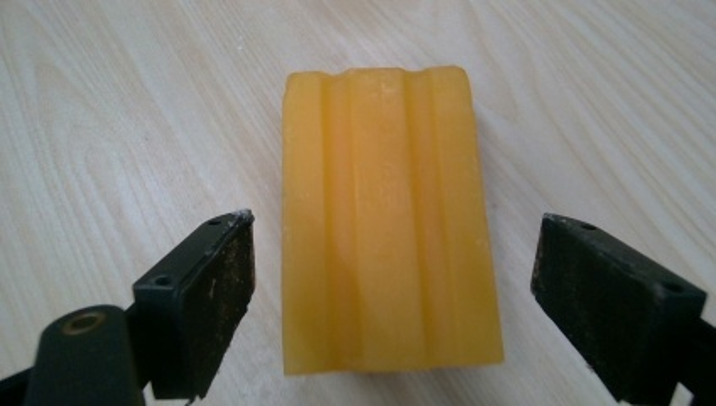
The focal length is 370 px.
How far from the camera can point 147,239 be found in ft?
0.502

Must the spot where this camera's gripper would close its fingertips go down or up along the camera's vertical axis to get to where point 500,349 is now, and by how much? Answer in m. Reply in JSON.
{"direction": "down", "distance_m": 0.038}

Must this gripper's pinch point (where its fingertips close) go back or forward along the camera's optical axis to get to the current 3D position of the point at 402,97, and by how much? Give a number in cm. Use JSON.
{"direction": "forward", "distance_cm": 2.1}

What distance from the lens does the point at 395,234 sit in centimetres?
12.3

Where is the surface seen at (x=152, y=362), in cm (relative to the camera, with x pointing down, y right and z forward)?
(2.9, -3.7, 6.5)

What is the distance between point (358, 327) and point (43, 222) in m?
0.143

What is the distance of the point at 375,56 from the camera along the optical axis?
169mm

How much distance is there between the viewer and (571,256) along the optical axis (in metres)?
0.081

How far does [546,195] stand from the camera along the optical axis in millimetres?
155

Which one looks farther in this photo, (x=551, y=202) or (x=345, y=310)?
(x=551, y=202)

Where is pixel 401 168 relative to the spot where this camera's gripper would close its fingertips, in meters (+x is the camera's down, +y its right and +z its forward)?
(-0.021, 0.006, 0.015)

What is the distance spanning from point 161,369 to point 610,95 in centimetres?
19.5

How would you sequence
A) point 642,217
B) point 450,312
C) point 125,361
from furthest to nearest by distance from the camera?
point 642,217 > point 450,312 > point 125,361

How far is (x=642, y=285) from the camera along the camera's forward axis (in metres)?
0.064

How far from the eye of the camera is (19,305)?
0.486 feet

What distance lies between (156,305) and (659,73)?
213 mm

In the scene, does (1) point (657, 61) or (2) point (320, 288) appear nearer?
(2) point (320, 288)

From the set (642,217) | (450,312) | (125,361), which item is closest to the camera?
(125,361)

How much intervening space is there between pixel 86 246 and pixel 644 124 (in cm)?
24.6

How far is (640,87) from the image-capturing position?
6.44 inches

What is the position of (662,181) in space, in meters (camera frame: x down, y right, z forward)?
(-0.009, 0.130, 0.155)

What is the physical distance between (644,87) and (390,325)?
15.6 centimetres

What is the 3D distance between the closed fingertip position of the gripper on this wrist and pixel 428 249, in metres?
0.020

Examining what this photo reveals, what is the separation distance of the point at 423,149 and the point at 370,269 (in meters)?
0.046

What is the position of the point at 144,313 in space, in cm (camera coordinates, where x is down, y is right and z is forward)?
(1.9, -3.6, 6.3)

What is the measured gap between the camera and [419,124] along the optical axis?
132mm

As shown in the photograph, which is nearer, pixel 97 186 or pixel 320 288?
pixel 320 288
